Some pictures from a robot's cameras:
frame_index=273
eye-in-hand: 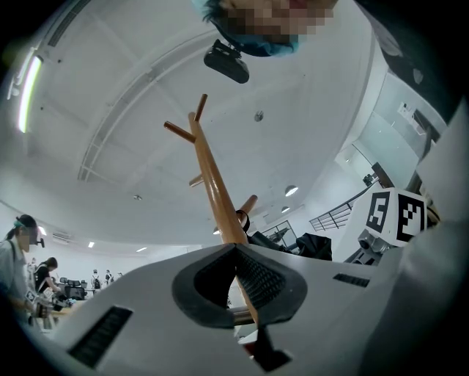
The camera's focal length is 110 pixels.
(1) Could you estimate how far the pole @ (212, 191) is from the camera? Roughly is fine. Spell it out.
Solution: seventeen centimetres
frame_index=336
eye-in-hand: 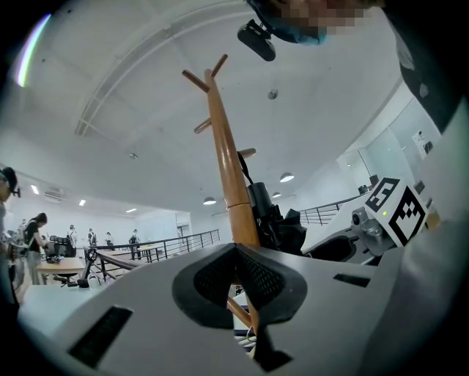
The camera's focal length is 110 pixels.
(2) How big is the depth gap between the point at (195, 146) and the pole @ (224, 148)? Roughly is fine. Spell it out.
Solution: two hundred seventy-nine centimetres
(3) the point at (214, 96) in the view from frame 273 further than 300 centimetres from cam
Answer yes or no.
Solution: no
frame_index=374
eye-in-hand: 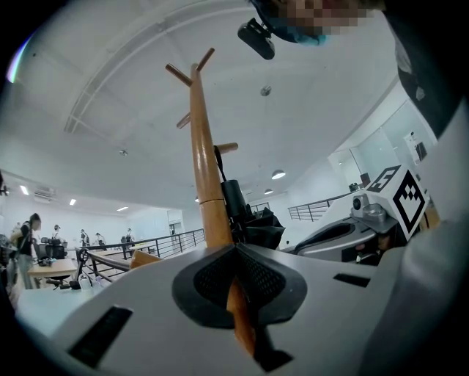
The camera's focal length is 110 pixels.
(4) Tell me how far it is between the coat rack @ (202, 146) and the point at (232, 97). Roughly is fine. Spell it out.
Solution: two hundred sixty-two centimetres
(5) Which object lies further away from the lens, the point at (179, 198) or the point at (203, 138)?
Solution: the point at (179, 198)
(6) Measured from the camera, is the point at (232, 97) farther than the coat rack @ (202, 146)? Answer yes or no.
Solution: yes
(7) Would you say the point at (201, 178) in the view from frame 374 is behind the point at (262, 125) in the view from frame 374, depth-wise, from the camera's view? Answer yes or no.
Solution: no
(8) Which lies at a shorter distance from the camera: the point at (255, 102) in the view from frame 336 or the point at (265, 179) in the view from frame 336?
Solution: the point at (255, 102) in the view from frame 336
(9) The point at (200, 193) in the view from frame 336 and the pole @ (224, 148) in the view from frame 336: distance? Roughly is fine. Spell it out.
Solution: five hundred thirty-eight centimetres
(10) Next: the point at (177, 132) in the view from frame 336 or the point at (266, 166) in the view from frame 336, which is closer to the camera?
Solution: the point at (177, 132) in the view from frame 336
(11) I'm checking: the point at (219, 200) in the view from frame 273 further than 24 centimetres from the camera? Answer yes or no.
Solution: no
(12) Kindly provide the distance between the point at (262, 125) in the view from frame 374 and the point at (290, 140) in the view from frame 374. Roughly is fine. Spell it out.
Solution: one hundred seventeen centimetres
